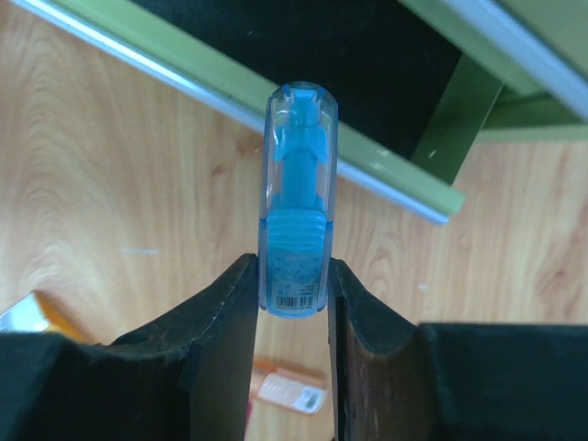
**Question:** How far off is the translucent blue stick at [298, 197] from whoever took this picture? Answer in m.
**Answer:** 0.121 metres from the camera.

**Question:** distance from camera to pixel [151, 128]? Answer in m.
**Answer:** Roughly 0.226 metres from the viewpoint.

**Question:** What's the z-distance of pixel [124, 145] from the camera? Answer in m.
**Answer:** Somewhere near 0.223 metres.

